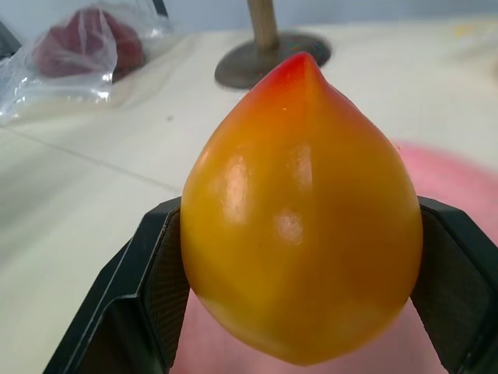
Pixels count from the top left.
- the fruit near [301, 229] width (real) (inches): 2.3
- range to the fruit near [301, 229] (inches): 2.5
